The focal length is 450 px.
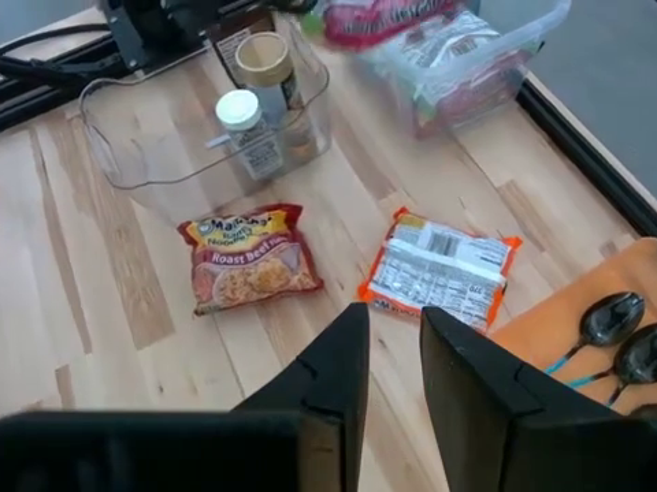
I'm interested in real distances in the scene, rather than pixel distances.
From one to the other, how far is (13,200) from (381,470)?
1.873 ft

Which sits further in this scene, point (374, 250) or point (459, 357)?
point (374, 250)

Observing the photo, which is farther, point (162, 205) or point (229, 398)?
point (162, 205)

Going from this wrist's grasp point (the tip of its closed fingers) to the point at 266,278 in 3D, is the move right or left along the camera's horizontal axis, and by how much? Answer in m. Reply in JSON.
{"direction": "left", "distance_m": 0.081}

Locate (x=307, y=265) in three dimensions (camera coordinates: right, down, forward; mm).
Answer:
(-22, 21, 476)

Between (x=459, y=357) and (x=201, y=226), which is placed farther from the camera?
(x=201, y=226)

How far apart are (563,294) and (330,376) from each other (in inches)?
16.70

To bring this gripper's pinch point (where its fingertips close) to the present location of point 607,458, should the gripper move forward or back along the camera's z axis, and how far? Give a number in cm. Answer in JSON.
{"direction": "back", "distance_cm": 7.0}

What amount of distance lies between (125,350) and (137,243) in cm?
12.9

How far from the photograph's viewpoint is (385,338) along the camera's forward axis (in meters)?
0.459

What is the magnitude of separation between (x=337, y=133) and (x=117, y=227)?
0.299 metres

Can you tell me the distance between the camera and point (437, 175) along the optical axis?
0.529 meters

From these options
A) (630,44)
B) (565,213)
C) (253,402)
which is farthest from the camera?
(630,44)

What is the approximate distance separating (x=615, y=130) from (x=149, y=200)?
1622 millimetres

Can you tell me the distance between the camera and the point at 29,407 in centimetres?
48.4

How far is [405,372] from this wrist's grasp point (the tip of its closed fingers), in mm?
355

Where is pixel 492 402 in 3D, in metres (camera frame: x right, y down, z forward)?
(0.024, 0.023, 0.063)

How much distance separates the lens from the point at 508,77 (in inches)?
19.21

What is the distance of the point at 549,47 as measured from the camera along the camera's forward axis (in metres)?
1.705

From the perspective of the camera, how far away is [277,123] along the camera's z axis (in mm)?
527

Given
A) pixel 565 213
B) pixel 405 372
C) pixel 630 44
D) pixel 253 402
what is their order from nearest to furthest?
pixel 253 402 < pixel 405 372 < pixel 565 213 < pixel 630 44

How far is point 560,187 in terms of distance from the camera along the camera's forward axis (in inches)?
19.63

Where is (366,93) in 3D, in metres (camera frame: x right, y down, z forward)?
(0.052, -0.205, 0.597)

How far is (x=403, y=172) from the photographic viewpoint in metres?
0.537

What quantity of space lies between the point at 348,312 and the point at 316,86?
0.465 meters

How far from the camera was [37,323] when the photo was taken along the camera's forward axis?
525 mm

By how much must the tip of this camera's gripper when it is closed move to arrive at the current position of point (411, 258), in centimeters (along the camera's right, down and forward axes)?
(7.0, -0.5, 35.5)
